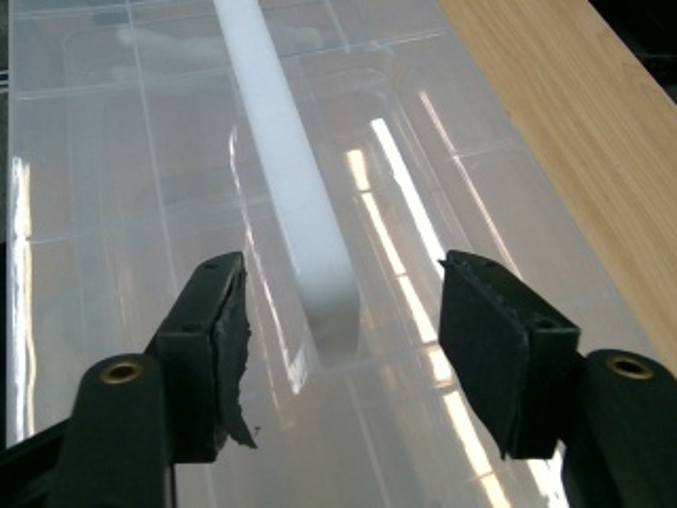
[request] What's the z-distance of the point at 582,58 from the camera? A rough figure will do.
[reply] Approximately 19 in.
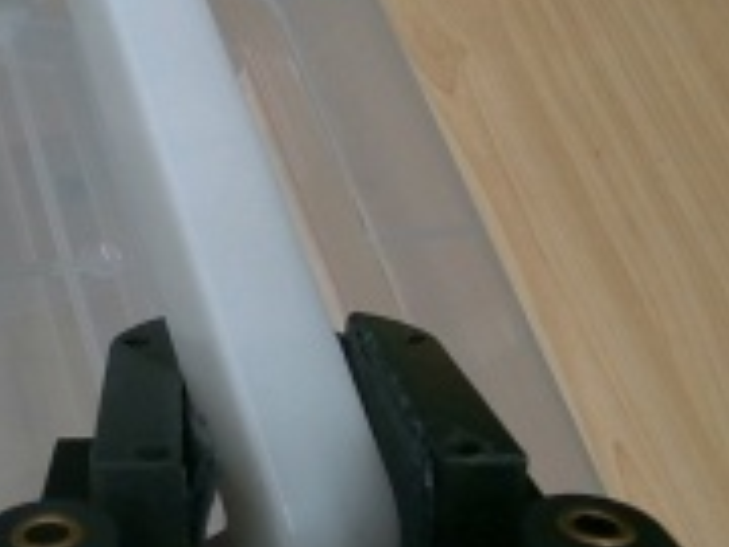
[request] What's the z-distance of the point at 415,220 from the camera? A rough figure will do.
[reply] Approximately 15 in.
